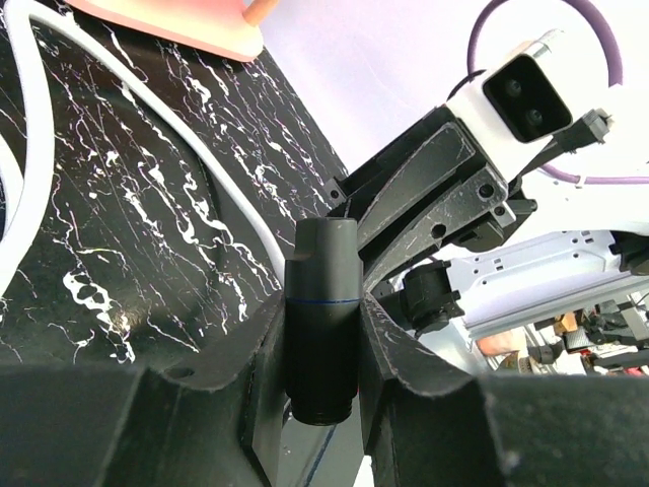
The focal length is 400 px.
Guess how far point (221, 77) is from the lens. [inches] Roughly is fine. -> 24 inches
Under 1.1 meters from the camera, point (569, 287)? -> Yep
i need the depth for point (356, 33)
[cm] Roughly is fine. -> 74 centimeters
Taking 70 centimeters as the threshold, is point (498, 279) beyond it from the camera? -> Nope
